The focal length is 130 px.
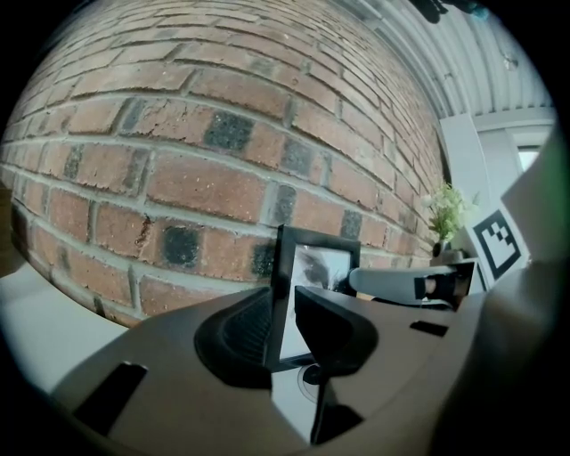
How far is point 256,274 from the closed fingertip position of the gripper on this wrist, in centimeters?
3.9

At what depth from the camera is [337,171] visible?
15.8 cm

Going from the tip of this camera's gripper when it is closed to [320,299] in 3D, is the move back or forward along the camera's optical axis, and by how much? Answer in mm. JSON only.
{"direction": "back", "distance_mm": 33}

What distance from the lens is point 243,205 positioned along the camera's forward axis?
120mm

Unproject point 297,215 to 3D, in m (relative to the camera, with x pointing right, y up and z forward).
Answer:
(0.016, 0.009, 0.141)

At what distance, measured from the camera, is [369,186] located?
7.22 inches

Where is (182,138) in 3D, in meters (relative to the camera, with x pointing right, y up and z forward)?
(-0.092, 0.078, 0.093)

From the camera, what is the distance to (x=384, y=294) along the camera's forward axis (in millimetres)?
99

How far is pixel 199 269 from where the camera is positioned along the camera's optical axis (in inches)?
4.23

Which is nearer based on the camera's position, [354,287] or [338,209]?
[354,287]

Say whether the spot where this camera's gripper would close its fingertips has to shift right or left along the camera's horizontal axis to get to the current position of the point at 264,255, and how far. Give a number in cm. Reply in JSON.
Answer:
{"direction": "left", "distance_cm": 2.5}

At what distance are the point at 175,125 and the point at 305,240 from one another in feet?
0.55

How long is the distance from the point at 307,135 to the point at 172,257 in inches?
7.43

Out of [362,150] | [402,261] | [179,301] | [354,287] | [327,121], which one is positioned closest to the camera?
[179,301]

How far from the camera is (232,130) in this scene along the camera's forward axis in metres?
0.11

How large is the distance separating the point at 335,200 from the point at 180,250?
0.17 metres

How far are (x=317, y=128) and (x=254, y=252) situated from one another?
0.533ft

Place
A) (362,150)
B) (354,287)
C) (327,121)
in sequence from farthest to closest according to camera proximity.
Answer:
(362,150)
(327,121)
(354,287)

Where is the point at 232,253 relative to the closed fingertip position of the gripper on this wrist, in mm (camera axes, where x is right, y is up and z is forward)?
(-54, 26, 9)

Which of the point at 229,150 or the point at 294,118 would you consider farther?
the point at 294,118

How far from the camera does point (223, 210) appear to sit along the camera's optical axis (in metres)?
0.11

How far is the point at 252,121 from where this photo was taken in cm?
11.5

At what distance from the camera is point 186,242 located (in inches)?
4.04

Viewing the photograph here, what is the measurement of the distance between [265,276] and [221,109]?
17.6cm

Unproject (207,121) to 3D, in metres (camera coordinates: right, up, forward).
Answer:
(-0.072, 0.098, 0.099)

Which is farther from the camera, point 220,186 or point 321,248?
point 321,248

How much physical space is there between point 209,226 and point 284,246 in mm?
69
